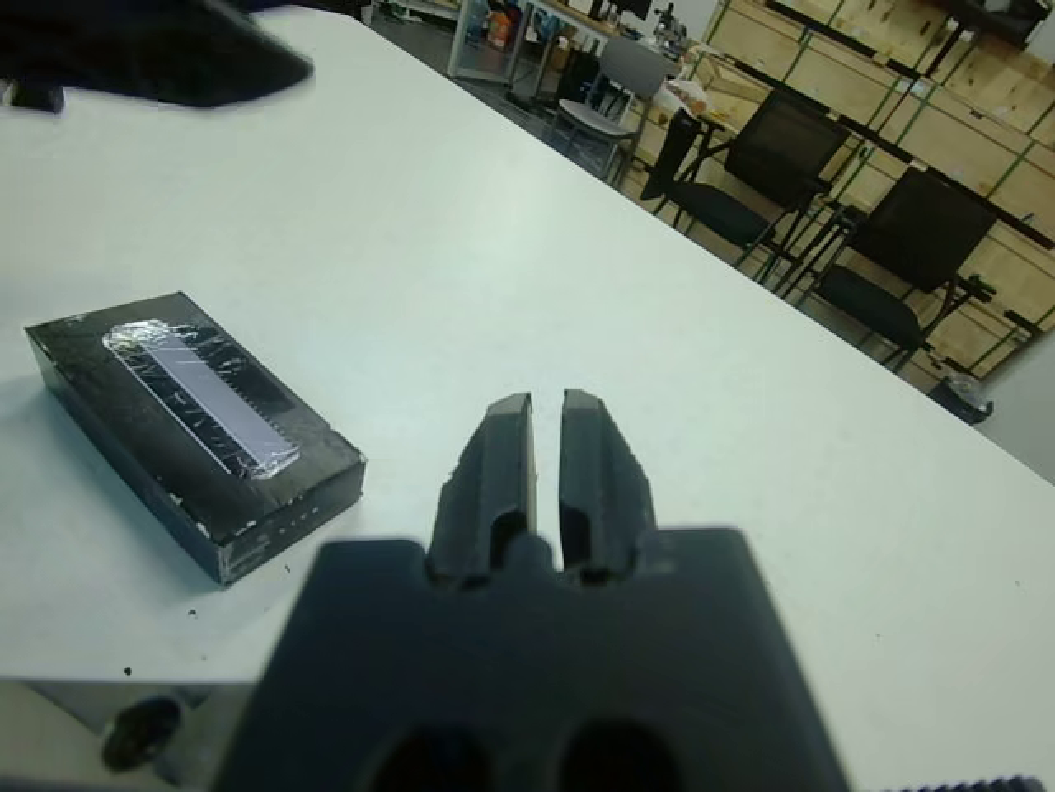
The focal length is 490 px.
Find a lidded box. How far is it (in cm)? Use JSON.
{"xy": [200, 433], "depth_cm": 16.7}
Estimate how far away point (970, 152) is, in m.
2.065
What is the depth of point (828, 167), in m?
2.383
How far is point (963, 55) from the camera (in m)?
2.001
